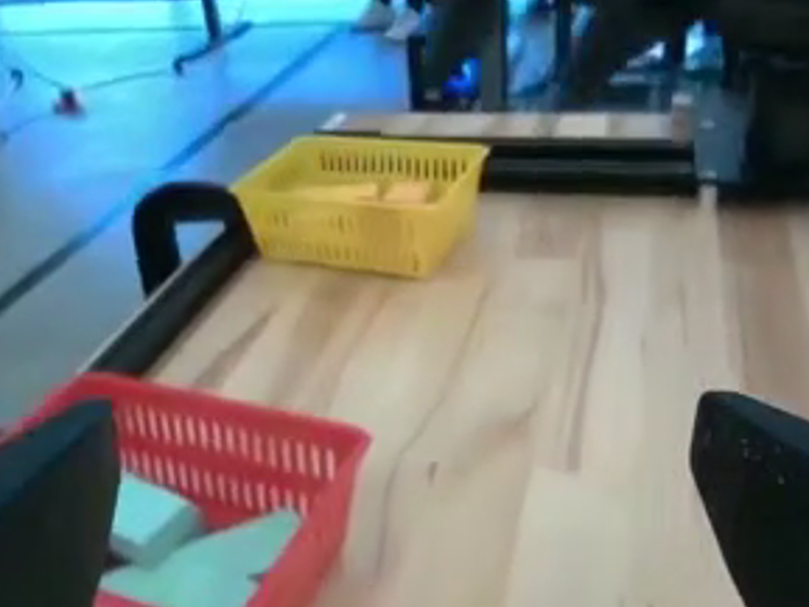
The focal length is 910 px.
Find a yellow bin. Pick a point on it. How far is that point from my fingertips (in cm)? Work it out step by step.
Where the fingertips would meet: pixel (407, 438), depth ≈ 11.0 cm
Yellow bin: pixel (356, 244), depth ≈ 60.3 cm
Ahead = object depth − fingertip depth = 60.3 − 11.0 = 49.3 cm
Right of the fingertips ≈ 1.2 cm
Down from the fingertips ≈ -4.3 cm
Straight-line distance = √(ahead² + right² + down²) = √(49.3² + 1.2² + (-4.3)²) = 49.5 cm
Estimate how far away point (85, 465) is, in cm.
9.3
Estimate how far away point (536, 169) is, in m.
0.704
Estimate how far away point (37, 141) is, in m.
3.593
